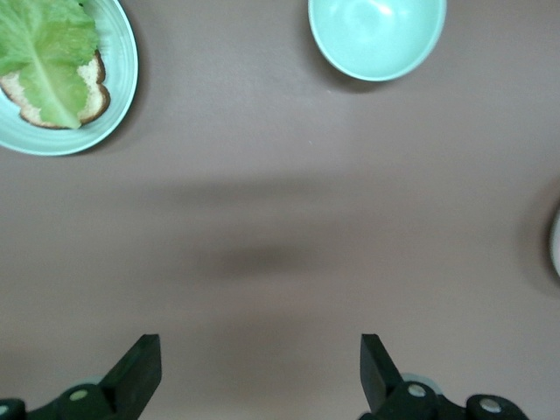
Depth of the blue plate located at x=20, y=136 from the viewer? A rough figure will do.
0.36 metres.
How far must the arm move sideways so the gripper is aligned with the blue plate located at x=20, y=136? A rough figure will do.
0.27 metres left.
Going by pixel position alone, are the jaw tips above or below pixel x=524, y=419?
Above.
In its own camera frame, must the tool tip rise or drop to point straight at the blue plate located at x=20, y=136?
Up.
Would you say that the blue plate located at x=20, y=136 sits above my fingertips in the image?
Yes.
